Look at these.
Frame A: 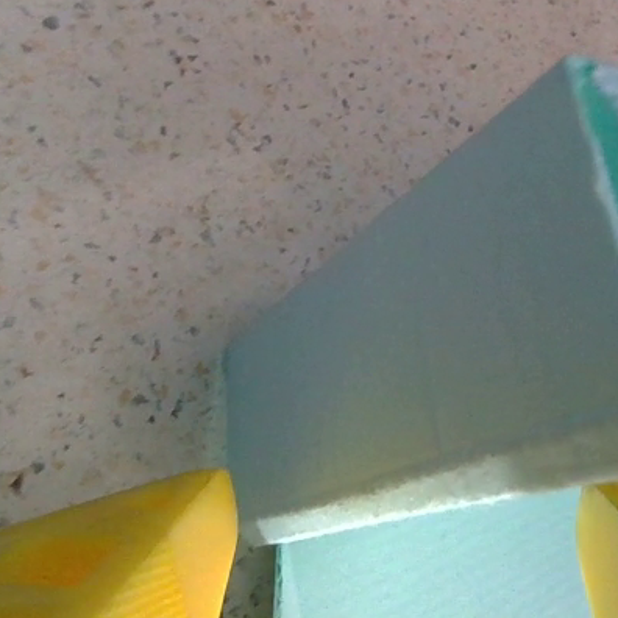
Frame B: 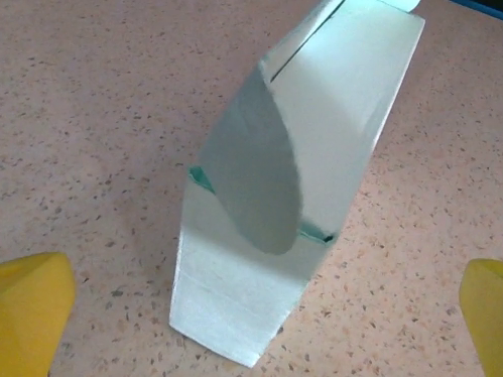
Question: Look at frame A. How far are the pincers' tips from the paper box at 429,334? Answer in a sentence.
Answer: Measured from the fingertips, the paper box at 429,334 is 3.0 cm away.

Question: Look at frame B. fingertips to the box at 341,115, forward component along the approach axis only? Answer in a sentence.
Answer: Looking down the gripper's axis, the fingertips are behind the box at 341,115 by 4.7 cm.

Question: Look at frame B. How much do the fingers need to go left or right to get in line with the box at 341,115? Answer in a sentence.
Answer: Taken left-right from the claw, the box at 341,115 is located 2.4 cm to the right.

